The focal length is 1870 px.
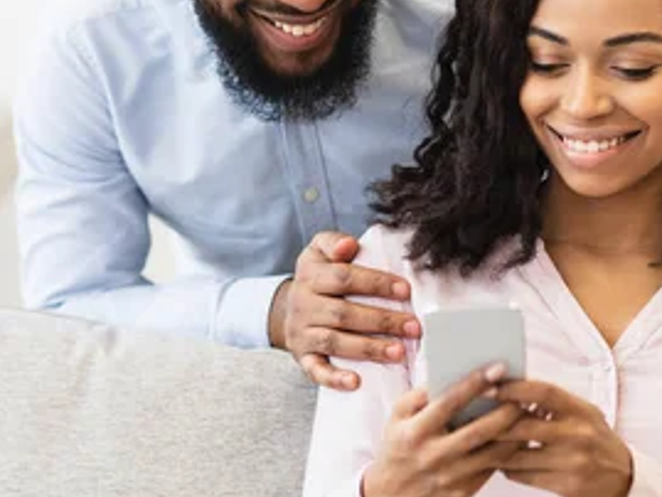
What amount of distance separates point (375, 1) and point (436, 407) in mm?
827

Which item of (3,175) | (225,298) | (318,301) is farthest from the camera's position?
(3,175)

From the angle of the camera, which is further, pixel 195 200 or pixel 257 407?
pixel 195 200

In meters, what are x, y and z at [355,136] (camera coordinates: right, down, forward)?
(0.03, -0.13, 2.18)

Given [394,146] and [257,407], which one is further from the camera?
[394,146]

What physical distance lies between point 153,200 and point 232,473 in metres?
0.60

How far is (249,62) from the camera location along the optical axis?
6.81ft

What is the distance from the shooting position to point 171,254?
12.8ft

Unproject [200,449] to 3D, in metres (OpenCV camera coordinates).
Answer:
(-0.12, 0.19, 1.76)

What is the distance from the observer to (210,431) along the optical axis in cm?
177

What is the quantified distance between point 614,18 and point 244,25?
567mm

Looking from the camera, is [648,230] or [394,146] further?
[394,146]

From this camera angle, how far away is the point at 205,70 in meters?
2.18

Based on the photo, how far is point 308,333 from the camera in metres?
1.67

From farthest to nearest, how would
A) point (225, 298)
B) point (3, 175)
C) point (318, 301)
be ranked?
point (3, 175) > point (225, 298) > point (318, 301)

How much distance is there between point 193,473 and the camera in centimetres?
175

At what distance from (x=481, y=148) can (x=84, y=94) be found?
66 centimetres

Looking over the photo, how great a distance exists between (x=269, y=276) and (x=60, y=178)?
0.28m

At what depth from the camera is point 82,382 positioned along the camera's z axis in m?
1.80

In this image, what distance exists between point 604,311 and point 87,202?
2.50ft

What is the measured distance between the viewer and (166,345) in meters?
1.84

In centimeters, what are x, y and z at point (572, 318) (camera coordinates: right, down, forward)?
(21, 6, 165)

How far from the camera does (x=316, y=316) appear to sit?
5.50 feet
